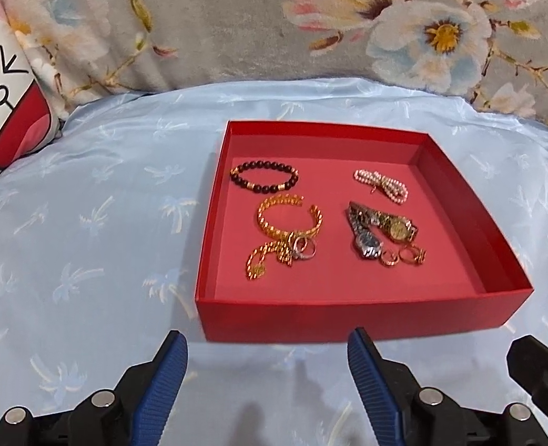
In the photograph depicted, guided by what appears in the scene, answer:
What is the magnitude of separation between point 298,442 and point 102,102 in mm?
578

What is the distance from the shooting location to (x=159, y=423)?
0.248ft

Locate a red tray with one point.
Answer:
(363,322)

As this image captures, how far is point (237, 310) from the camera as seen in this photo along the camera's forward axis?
0.176 metres

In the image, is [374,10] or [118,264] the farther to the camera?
[374,10]

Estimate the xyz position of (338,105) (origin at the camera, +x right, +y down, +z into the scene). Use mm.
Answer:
(95, -173, 448)

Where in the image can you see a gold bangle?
(289,218)

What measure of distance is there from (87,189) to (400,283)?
34.2 cm

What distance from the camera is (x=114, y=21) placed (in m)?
0.400

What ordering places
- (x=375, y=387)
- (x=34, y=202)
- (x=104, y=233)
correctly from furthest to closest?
(x=34, y=202) → (x=104, y=233) → (x=375, y=387)

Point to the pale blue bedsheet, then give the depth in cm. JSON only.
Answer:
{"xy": [54, 249], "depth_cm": 25.7}

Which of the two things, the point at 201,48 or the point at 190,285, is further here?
the point at 201,48

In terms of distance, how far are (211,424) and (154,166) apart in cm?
29.7

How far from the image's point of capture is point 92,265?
0.247 meters

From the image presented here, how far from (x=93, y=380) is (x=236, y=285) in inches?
5.02

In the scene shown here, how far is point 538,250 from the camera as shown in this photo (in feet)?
0.919

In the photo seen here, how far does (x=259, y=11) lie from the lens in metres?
0.413

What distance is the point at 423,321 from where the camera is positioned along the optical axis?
0.192m

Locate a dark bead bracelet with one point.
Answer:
[263, 174]

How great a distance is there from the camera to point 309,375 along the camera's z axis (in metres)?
0.188

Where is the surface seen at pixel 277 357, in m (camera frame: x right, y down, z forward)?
(0.003, 0.087, 0.197)
